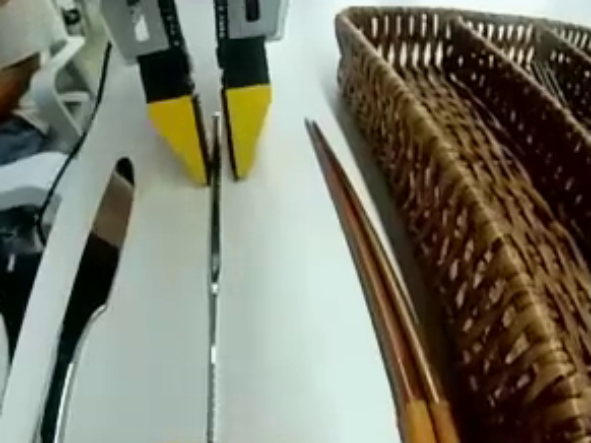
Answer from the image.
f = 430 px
Input: Depth to pixel 102,411, please.
Output: 12.4 centimeters
Input: Depth to pixel 204,27, please.
Output: 37.7 centimeters
Input: Depth to pixel 51,37, please.
Output: 76.3 centimeters
Input: Depth to pixel 510,106, please.
Output: 21.6 centimeters
Input: Depth to pixel 234,157, please.
Output: 19.9 centimeters
Input: Depth to pixel 189,352, please.
Output: 14.3 centimeters
